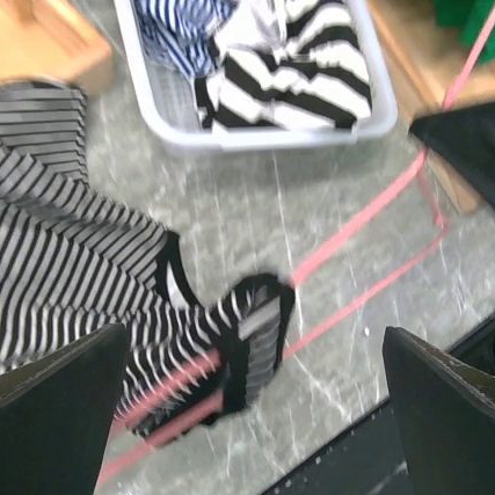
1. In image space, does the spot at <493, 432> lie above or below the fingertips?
below
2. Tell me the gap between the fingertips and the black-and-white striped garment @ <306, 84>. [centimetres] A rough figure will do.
35 centimeters
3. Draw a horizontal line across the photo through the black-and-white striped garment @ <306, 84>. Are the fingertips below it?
yes
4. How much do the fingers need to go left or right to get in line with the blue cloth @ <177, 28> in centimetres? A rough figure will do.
9 centimeters to the left
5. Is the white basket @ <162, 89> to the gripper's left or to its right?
left
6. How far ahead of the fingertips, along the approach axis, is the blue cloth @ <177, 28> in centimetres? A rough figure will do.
38 centimeters
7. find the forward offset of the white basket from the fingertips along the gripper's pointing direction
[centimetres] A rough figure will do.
39 centimeters
